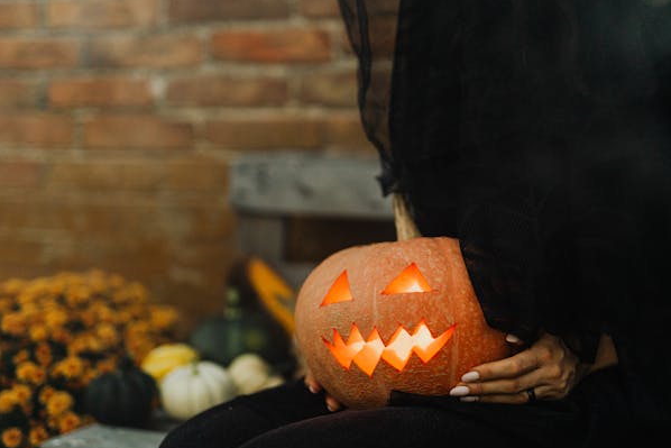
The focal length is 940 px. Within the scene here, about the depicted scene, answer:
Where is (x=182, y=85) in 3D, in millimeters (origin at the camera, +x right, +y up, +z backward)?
(-374, 337, -2312)

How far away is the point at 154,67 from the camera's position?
2.34 meters

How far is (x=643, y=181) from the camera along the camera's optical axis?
44.3 inches

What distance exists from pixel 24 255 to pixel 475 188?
1.64 m

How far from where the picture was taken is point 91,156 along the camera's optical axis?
7.91 ft

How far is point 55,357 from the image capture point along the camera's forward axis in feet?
6.17

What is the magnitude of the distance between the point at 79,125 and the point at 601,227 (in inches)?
63.7

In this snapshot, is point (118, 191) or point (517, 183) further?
point (118, 191)

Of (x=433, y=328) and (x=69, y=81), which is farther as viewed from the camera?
(x=69, y=81)

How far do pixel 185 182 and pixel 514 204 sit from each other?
1320 millimetres

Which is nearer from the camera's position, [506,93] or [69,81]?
[506,93]

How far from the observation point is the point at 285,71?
2222 millimetres

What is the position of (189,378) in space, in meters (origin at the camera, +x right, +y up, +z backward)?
(-0.28, -0.29, -1.79)

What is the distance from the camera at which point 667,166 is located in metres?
1.13

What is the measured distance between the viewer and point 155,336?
2.15 meters

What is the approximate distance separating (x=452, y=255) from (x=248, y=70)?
1.16 meters

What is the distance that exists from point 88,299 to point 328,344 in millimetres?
991

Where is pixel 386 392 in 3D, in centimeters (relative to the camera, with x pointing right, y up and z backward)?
(7, -22, -121)

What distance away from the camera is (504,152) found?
1.20 meters

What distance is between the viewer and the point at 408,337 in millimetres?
1187

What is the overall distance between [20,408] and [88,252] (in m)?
0.76
